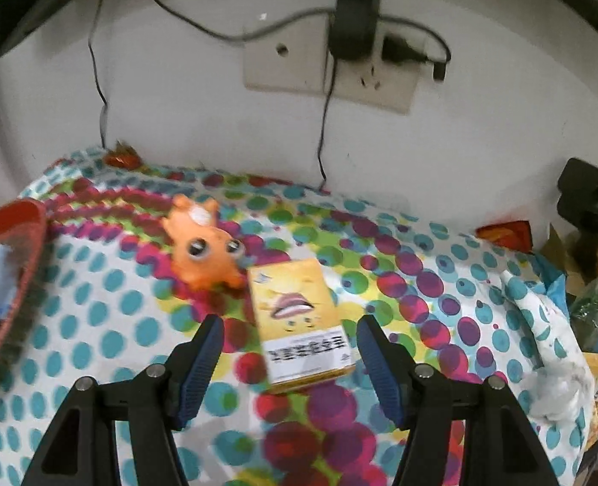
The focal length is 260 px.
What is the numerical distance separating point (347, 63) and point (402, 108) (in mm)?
67

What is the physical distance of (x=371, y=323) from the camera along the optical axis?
10.3cm

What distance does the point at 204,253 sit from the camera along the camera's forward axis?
17.3 centimetres

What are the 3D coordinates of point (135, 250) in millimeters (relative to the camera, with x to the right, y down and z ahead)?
(-161, 7, 224)

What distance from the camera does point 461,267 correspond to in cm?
23.9

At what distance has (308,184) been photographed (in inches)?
12.21

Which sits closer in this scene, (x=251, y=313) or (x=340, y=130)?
(x=251, y=313)

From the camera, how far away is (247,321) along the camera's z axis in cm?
18.6

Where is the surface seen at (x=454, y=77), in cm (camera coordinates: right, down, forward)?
(14.6, -15.4, 17.8)

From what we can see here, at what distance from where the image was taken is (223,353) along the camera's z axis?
167 millimetres

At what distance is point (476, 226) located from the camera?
0.903ft

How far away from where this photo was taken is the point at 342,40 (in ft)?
0.495

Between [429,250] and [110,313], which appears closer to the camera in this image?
[110,313]

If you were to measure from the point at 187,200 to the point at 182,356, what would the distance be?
15.1 centimetres

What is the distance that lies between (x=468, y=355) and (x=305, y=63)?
29.6 cm

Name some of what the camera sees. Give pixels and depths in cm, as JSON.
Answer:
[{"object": "dotted cloth", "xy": [93, 329], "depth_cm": 16.0}]

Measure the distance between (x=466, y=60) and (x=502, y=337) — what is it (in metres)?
0.257
